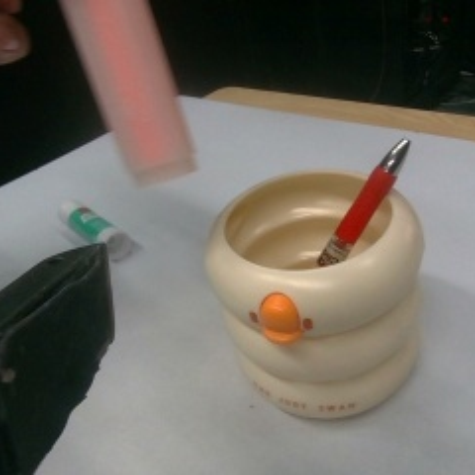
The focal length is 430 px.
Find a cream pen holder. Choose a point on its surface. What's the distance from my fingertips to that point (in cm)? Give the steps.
Where the fingertips would meet: pixel (306, 262), depth ≈ 11.2 cm
Cream pen holder: pixel (321, 321), depth ≈ 16.9 cm
Forward = object depth − fingertip depth = 16.9 − 11.2 = 5.7 cm
Right of the fingertips ≈ 1.0 cm
Down from the fingertips ≈ 2.7 cm
Distance = √(forward² + right² + down²) = √(5.7² + 1.0² + 2.7²) = 6.4 cm
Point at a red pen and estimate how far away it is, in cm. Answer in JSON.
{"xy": [379, 183], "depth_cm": 19.3}
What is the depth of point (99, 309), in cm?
8.2
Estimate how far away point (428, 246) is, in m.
0.313
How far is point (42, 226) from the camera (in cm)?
43.2
